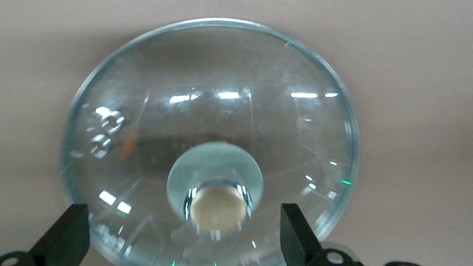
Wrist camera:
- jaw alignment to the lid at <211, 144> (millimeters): right by 14 and up by 10
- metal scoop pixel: not in this picture
